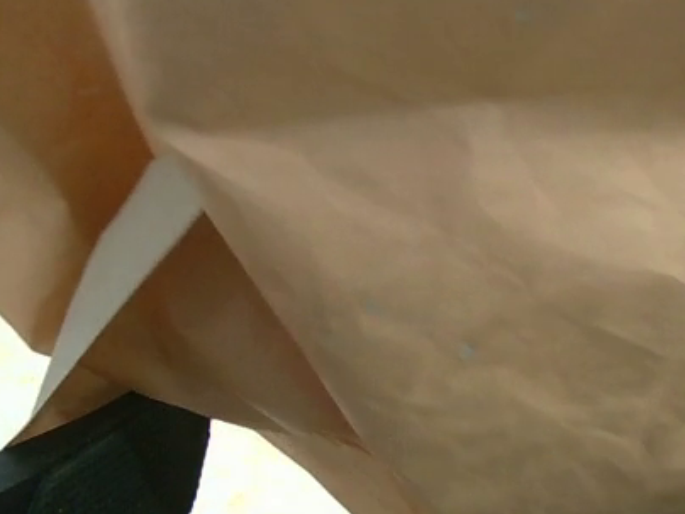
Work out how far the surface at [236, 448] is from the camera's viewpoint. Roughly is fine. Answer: Approximately 82 centimetres.
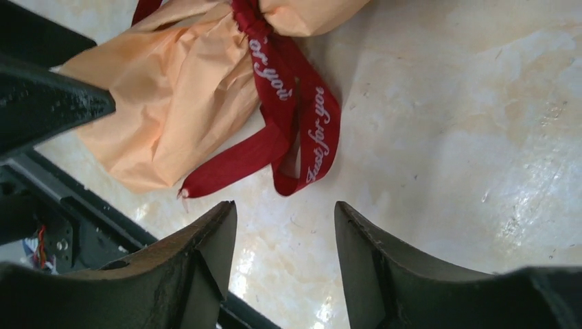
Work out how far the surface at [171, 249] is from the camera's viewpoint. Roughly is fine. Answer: Approximately 8 centimetres.
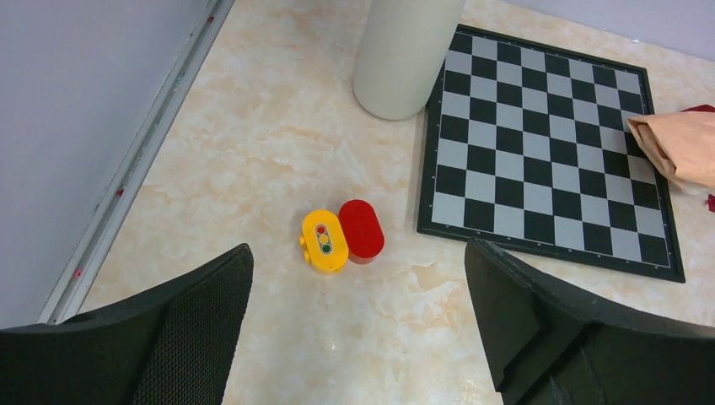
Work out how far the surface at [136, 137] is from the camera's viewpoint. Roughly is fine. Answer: Approximately 44 centimetres.
